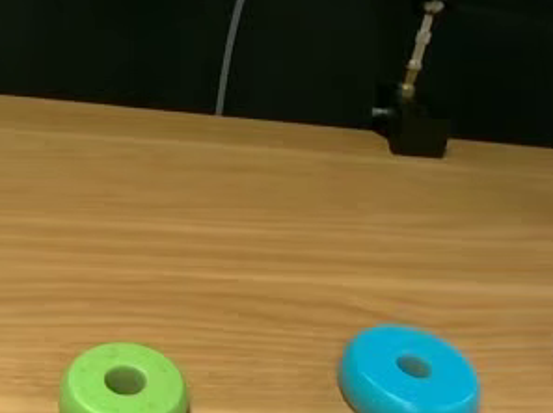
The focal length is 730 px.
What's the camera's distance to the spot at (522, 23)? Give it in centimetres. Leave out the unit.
76.2
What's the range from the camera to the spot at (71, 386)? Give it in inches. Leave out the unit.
11.0
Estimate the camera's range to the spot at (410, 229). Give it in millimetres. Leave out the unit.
503
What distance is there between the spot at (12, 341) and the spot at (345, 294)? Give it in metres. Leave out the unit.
0.185
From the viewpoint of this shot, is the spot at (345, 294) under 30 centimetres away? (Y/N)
N
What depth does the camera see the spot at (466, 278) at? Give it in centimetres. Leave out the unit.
45.9
